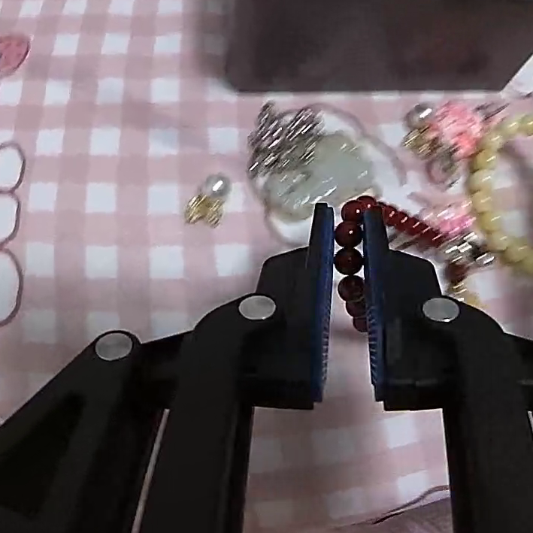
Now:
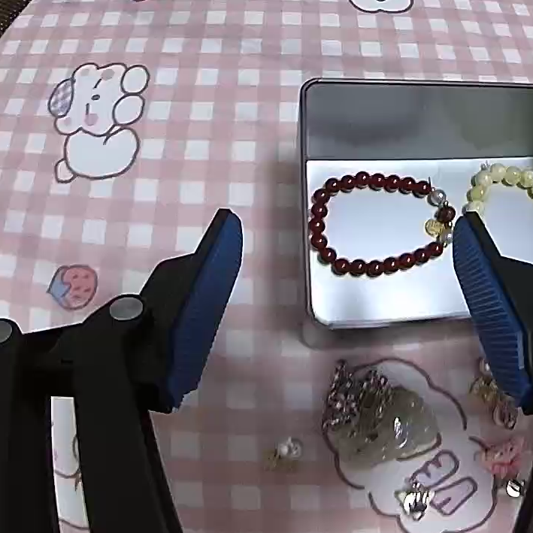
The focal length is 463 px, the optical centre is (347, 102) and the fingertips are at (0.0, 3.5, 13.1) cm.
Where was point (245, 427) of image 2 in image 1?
[166, 174]
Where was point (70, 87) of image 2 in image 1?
out of view
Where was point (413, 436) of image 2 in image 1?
[347, 181]
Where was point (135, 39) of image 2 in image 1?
out of view
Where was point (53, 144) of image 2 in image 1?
out of view
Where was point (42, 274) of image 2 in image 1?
out of view
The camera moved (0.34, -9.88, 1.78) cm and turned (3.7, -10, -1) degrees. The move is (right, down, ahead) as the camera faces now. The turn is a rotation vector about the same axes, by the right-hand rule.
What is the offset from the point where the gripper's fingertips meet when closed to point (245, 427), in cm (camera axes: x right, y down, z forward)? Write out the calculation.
In image 1: (166, 174)
Lens distortion: too large to triangulate
Depth by eye ≈ 15.5 cm
Right of the camera ≈ -4.3 cm
Down from the camera ≈ 13.6 cm
Offset = (right, down, depth) - fingertips = (-4.3, 13.6, 15.5) - (0.0, 3.5, 13.1) = (-4.3, 10.1, 2.4) cm
Between the fingers? no
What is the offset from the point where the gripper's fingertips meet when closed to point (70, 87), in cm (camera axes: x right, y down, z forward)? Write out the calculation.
In image 1: out of view, so can't triangulate
Depth by eye ≈ 24.0 cm
Right of the camera ≈ -16.5 cm
Down from the camera ≈ -0.9 cm
Offset = (right, down, depth) - fingertips = (-16.5, -0.9, 24.0) - (0.0, 3.5, 13.1) = (-16.5, -4.4, 10.9) cm
Between the fingers? no
